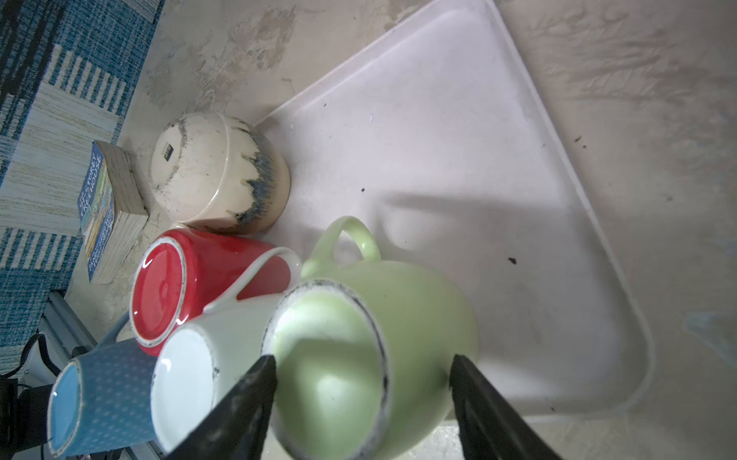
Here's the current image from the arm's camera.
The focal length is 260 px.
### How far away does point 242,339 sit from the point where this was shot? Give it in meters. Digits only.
0.122

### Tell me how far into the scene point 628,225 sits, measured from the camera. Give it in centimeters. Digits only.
13.7

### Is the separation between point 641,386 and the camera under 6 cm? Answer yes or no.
No

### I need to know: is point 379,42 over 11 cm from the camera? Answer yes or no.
Yes

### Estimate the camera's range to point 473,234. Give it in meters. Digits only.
0.170

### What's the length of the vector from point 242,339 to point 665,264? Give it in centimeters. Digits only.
21.0

